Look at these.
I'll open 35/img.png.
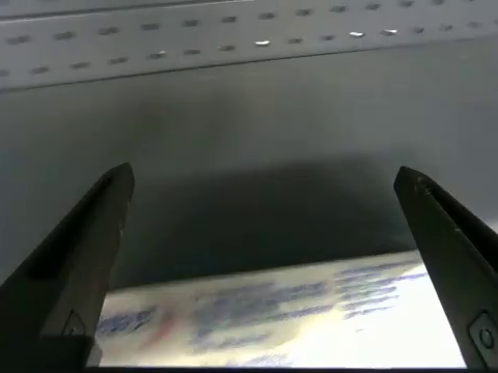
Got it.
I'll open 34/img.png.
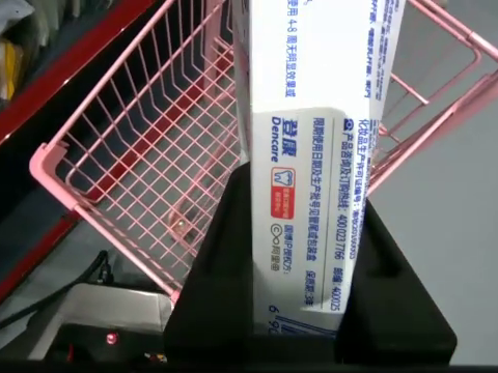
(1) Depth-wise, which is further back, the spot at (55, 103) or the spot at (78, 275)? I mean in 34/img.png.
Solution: the spot at (78, 275)
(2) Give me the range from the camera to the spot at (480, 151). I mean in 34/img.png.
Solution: 117.2 cm
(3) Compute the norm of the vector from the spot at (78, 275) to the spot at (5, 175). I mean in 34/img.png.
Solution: 42.9 cm
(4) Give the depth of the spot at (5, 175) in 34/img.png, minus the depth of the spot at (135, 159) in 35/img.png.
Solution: 59.3 cm
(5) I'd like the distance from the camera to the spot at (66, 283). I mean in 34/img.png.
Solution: 109.6 cm
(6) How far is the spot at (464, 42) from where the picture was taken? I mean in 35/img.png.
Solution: 28.7 cm
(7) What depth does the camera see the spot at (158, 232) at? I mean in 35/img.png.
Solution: 19.5 cm
